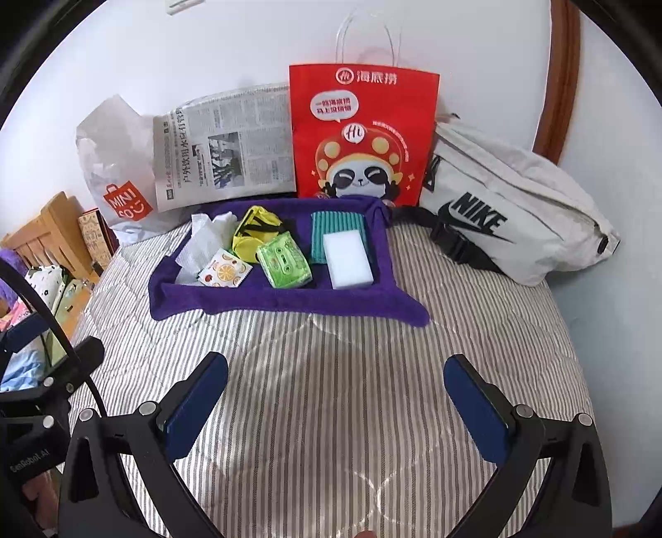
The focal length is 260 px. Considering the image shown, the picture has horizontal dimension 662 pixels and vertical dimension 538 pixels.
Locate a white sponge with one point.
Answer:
(345, 258)

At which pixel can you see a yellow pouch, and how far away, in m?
(254, 231), 0.382 m

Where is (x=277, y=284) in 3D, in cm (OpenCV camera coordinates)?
(-7.5, 0.4, 32.0)

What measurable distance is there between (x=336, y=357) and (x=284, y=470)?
14.2 cm

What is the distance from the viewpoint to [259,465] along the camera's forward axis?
0.648ft

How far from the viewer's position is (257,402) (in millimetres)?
246

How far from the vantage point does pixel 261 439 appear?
21.7 cm

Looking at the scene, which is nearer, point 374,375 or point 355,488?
point 355,488

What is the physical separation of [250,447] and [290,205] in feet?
1.250

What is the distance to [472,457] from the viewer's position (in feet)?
0.634

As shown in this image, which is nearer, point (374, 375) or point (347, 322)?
point (374, 375)

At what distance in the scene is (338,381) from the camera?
26.5 centimetres

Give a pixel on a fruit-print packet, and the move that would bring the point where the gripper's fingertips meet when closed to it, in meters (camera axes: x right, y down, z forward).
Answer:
(223, 271), offset (-0.166, -0.050, 0.217)

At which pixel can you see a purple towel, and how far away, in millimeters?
(289, 301), 310 millimeters

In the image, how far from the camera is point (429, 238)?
16.65 inches

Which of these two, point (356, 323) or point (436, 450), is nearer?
point (436, 450)

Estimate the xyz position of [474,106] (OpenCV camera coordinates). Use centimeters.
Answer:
(27.9, -35.3, 36.8)

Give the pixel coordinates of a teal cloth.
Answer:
[337, 228]

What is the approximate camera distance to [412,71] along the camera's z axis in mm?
269

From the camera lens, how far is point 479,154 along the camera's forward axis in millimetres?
323

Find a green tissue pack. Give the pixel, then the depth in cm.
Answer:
(284, 260), 33.2 cm

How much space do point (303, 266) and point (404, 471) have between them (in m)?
0.273

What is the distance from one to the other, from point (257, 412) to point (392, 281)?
0.219m
